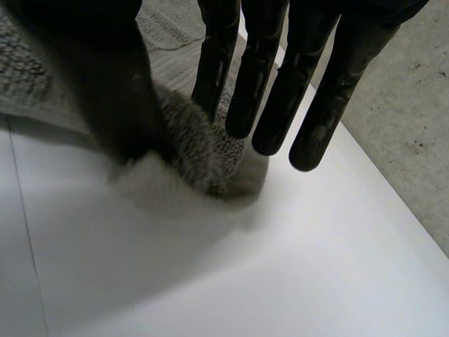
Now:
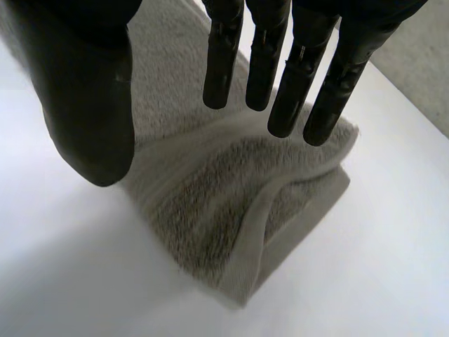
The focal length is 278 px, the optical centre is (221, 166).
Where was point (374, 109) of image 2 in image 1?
[402, 245]
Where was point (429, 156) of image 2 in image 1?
out of view
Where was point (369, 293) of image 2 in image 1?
out of view
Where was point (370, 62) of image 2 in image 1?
[385, 180]
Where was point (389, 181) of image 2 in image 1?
out of view
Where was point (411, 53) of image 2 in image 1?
[436, 182]
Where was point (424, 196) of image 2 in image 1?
out of view
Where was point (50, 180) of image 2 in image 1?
out of view
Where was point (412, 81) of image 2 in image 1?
[436, 213]
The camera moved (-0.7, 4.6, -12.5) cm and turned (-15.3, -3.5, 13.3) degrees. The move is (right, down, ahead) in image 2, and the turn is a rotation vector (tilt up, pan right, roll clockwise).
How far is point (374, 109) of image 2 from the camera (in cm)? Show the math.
In image 1: (402, 245)
Lens distortion: small
With the camera's turn undone = (402, 245) rotated by (15.3, 3.5, -13.3) degrees = (428, 125)
Disparity in x = 428 - 374 = 54 px
Pixels from centre = 428 - 221 = 207 px
Depth = (focal length · move right - pixels from centre · move ahead) / disparity = (278 · (-0.7) - 207 · (-12.5)) / 54 = (-194.6 - (-2587.5)) / 54 = 2392.9 / 54 = 44.3 cm
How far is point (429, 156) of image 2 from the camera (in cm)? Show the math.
In image 1: out of view, so can't triangulate
Depth ≈ 43.4 cm
